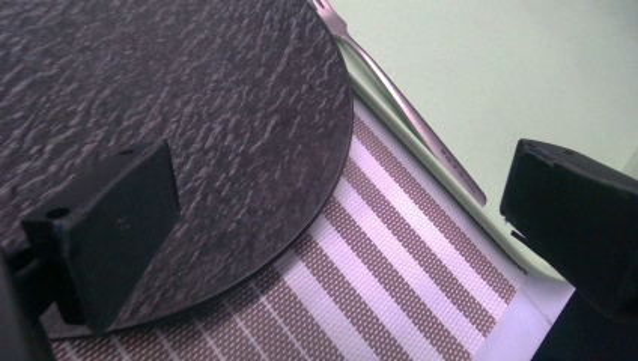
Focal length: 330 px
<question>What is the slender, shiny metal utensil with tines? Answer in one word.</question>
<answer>Fork</answer>
<question>does the fork located at <407, 113> sit closer to the lens than the point at <270, 118> does</question>
<answer>no</answer>
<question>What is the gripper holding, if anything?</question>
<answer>The gripper is not holding anything.</answer>
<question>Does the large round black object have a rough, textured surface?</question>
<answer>Yes, the round black object has a rough, textured surface.</answer>
<question>Checking: how far is the plate located at <187, 113> from my camera right now, in mm?</question>
<answer>152</answer>
